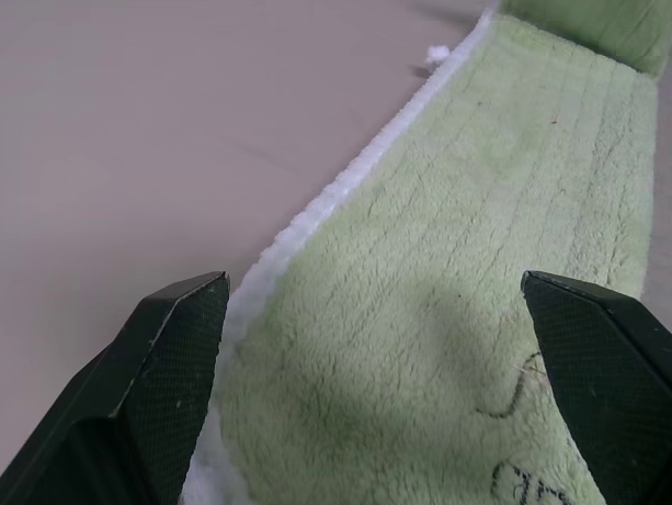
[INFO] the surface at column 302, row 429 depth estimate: 4.2 inches
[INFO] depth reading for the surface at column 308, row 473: 4.0 inches
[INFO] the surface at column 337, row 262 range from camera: 5.5 inches
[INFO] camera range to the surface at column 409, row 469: 4.1 inches
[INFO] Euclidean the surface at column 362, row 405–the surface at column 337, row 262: 1.8 inches
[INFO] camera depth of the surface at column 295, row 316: 4.9 inches
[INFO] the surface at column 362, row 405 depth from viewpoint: 4.4 inches
